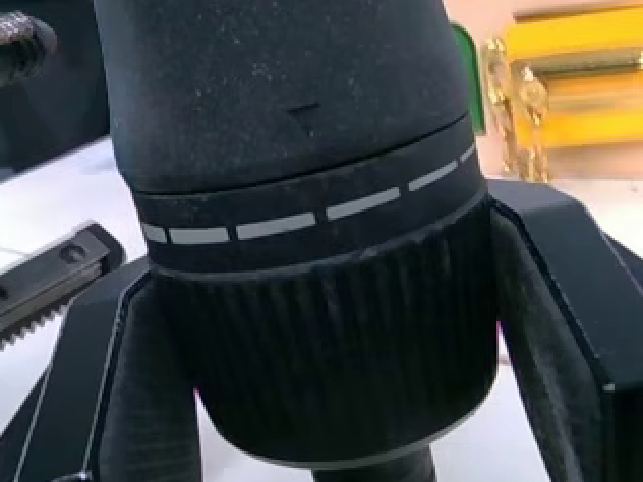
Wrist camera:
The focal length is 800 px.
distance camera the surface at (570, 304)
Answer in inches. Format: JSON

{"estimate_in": 2.7}

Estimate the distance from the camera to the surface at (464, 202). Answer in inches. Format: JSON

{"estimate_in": 3.2}

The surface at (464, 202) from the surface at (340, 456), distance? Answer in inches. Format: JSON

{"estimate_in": 1.2}

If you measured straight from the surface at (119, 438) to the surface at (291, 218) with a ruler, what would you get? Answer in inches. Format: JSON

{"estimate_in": 1.0}

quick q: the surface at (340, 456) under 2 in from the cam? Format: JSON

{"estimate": false}

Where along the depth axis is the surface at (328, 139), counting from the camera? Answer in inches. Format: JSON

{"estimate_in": 2.9}

